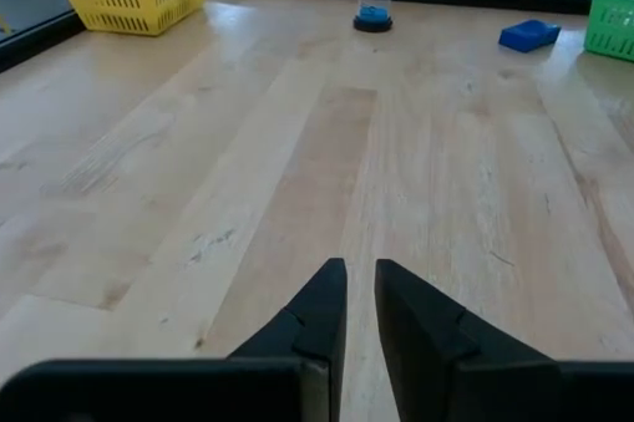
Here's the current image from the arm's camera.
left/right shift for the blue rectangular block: 0.21 m to the right
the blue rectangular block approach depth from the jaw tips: 0.36 m
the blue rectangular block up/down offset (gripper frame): 0.08 m up
